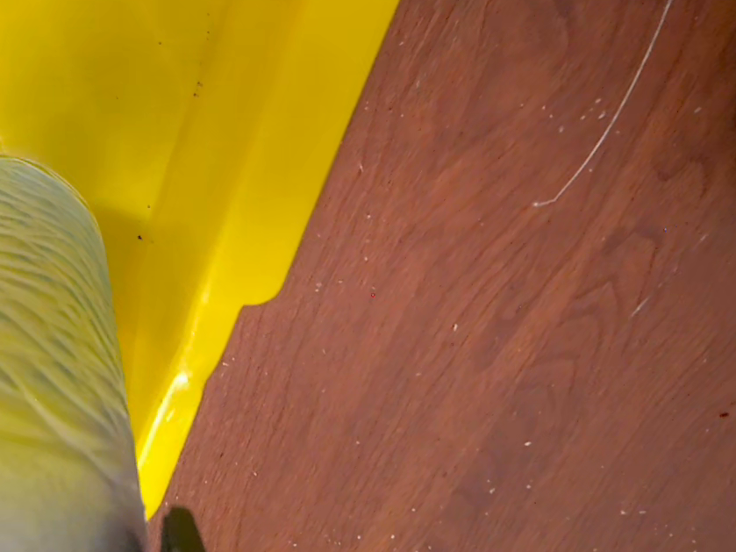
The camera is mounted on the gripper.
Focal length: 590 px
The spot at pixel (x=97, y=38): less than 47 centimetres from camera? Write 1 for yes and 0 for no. 1
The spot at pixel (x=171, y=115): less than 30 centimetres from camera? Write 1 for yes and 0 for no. 1
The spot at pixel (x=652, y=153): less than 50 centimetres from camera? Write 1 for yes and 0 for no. 1
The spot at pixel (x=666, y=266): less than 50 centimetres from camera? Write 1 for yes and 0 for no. 1
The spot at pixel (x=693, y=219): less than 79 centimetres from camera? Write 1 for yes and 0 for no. 1
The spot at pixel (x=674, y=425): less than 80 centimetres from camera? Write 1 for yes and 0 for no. 1
